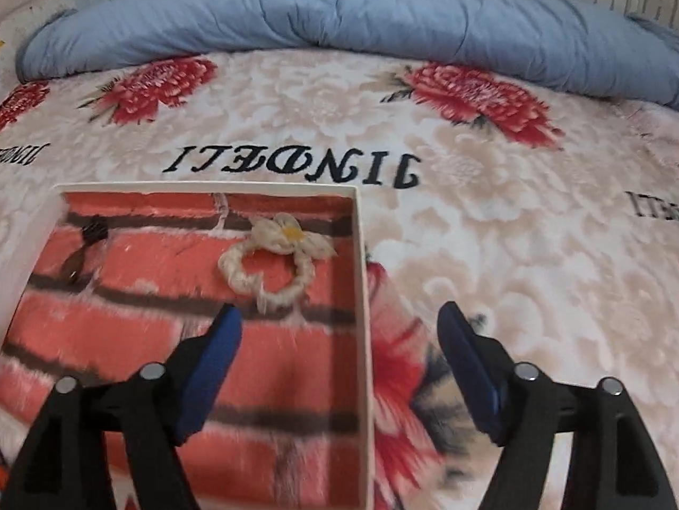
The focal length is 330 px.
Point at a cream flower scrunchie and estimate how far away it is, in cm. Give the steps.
Position in the image: (279, 235)
Opposite edges: (246, 294), (300, 228)
Size in pixels = √((300 − 246)² + (294 − 228)²) = 85 px
True size ≈ 6.3 cm
Depth = focal length × true size / size in pixels = 330 × 6.3 / 85 = 24.5 cm
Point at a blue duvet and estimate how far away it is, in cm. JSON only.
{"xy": [550, 40], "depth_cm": 47.9}
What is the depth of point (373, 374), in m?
0.200
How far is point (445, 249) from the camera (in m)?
0.269
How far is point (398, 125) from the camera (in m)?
0.389
